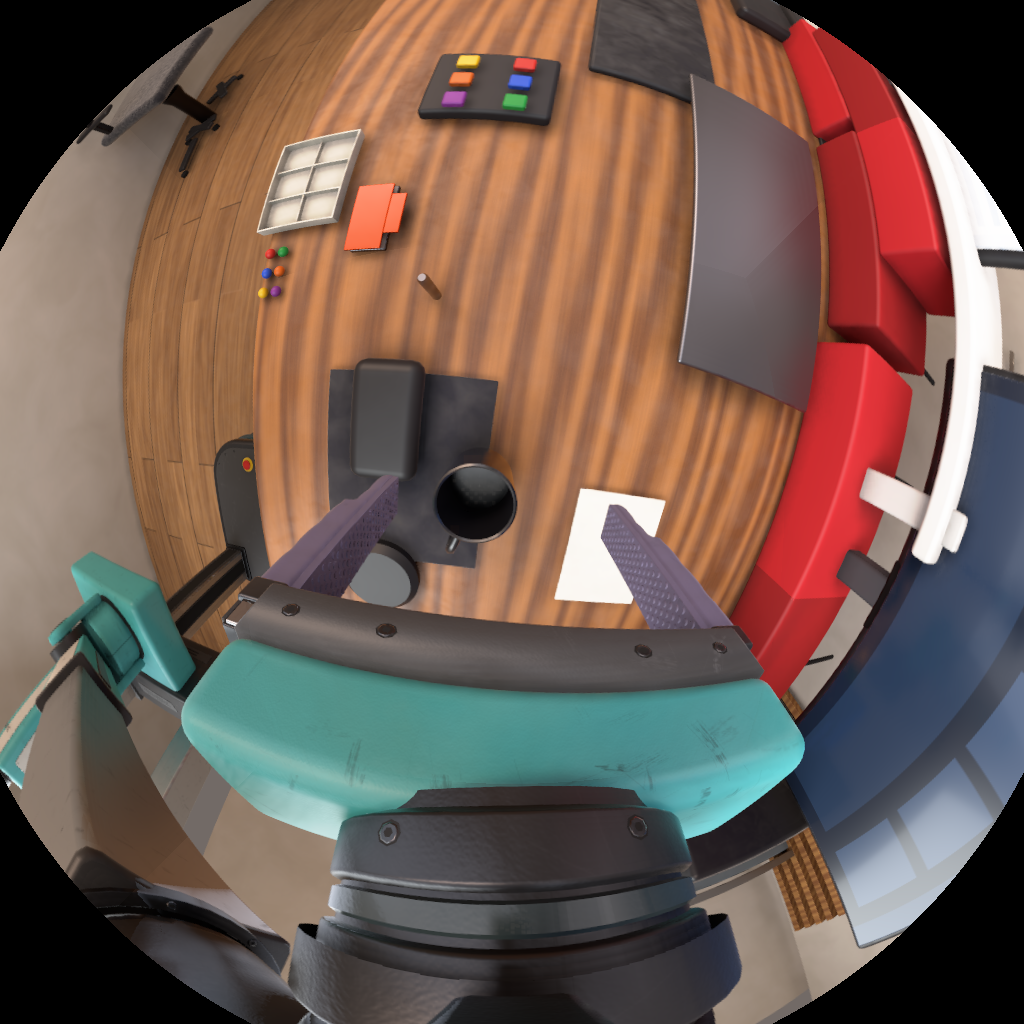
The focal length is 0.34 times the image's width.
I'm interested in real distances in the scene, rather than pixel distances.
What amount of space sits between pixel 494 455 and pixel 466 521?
0.084 metres

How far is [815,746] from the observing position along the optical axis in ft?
1.056

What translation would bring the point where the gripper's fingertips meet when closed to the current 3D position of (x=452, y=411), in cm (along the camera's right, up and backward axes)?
(-6.7, 12.0, -19.8)

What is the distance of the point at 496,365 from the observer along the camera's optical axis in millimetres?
392

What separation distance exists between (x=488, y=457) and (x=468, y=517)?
83mm

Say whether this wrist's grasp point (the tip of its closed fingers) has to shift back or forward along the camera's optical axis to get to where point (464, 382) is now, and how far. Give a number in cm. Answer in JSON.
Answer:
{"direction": "forward", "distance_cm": 18.5}

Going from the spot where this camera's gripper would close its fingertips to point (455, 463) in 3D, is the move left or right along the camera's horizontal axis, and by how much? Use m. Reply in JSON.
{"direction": "left", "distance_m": 0.055}

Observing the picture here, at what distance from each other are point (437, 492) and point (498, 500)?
0.376ft

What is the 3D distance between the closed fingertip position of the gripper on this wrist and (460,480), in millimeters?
236

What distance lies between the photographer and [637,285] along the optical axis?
1.160ft

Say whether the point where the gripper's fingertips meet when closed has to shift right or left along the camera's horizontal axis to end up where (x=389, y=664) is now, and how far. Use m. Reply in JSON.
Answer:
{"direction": "left", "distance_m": 0.018}

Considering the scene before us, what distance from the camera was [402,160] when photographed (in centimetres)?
27.1

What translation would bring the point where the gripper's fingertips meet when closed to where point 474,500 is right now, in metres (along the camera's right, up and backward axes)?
(-0.043, 0.012, -0.236)

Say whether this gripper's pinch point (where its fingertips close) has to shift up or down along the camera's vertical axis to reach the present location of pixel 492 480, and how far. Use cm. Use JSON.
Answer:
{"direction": "up", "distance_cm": 3.7}

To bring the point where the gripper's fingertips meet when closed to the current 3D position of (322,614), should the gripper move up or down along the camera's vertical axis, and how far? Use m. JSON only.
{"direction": "down", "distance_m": 0.026}

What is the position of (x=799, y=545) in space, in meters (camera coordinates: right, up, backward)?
(0.452, -0.053, -0.412)

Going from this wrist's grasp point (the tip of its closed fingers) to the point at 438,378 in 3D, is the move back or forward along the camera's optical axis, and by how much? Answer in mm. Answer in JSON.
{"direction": "forward", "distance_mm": 182}

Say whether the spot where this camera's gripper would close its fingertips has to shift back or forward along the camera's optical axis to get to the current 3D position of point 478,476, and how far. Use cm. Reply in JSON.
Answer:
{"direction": "forward", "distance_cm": 22.4}

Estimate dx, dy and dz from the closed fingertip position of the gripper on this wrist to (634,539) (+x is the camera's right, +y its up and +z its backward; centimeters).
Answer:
(6.7, -1.6, 4.3)

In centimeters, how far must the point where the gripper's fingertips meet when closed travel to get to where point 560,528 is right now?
27.9
